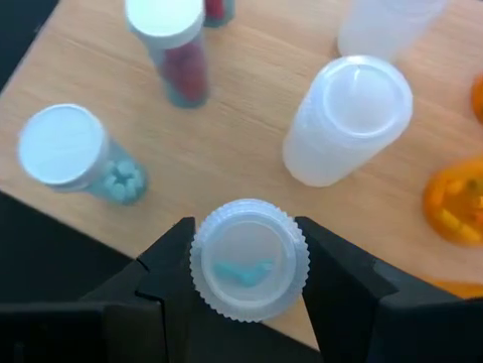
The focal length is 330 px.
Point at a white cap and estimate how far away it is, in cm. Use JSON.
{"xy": [249, 252], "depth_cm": 8.4}
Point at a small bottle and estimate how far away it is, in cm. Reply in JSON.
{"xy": [69, 155], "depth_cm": 9.9}
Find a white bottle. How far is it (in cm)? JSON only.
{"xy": [385, 24], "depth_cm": 13.4}
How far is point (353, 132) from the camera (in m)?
0.099
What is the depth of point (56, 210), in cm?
16.0
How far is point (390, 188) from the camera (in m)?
0.154
